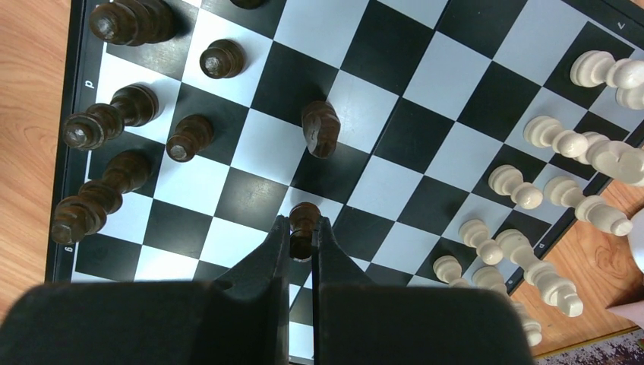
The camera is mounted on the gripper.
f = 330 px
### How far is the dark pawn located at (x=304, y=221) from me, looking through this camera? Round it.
14 cm

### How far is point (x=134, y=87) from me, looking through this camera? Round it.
14 cm

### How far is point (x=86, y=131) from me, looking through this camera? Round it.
10 cm

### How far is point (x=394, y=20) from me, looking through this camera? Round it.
14 cm

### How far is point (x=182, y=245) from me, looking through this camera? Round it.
18 cm

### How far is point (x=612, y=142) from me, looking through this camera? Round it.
16 cm

